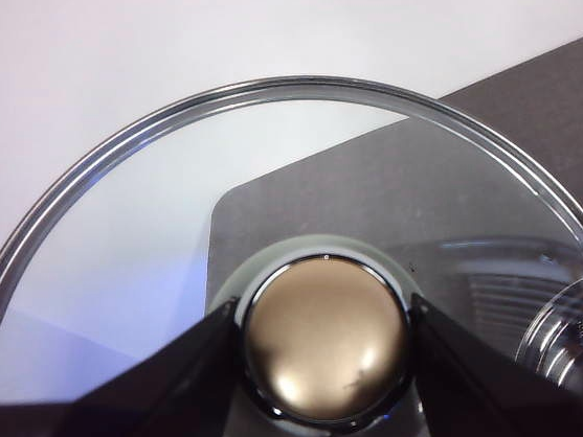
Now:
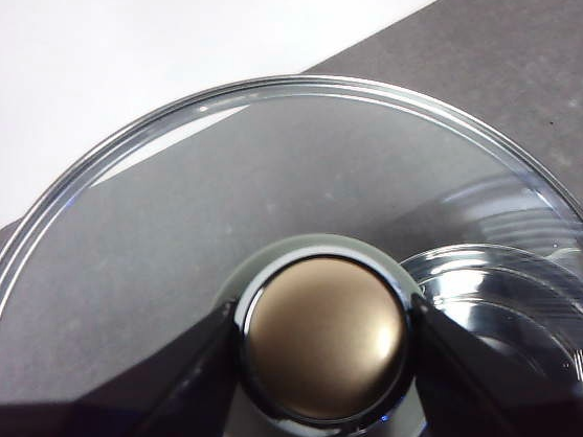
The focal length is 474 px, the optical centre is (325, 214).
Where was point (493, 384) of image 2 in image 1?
on the gripper
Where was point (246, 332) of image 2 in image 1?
moved
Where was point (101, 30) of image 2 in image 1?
[336, 21]
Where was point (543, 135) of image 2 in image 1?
out of view
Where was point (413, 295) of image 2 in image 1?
on the gripper
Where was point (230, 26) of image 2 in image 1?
[451, 18]
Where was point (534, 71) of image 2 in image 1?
out of view
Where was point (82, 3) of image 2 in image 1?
out of view
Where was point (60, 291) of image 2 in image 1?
[267, 243]
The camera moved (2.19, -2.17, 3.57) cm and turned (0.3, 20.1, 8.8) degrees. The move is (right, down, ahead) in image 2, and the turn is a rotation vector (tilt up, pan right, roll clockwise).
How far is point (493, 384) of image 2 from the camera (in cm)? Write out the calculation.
Match in image 1: it moves with the camera, so can't triangulate
Depth by eye: about 8.4 cm
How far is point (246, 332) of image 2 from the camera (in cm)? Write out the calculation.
Match in image 1: it moved, so can't triangulate
Depth by eye: about 11.0 cm
